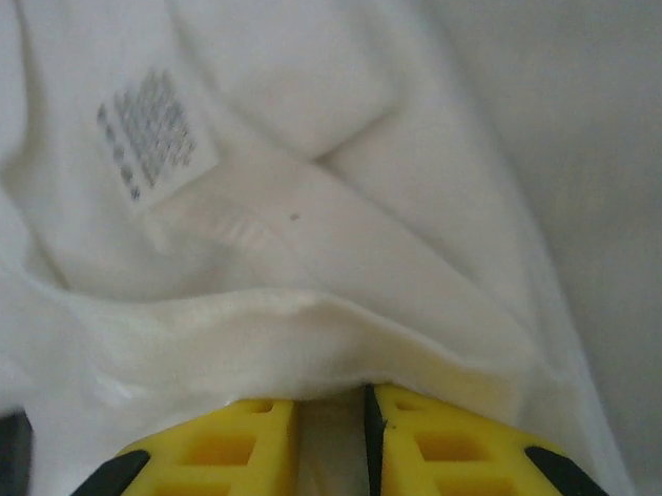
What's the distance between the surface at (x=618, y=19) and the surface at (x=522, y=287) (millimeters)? Approx. 48 millimetres
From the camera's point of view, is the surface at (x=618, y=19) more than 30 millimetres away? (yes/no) Yes
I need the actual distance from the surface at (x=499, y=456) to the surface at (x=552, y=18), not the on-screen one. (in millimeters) Approx. 74 millimetres
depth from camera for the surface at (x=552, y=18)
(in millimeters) Approx. 73 millimetres
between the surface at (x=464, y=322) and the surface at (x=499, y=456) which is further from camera The surface at (x=464, y=322)
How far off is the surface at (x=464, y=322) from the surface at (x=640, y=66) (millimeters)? Approx. 54 millimetres
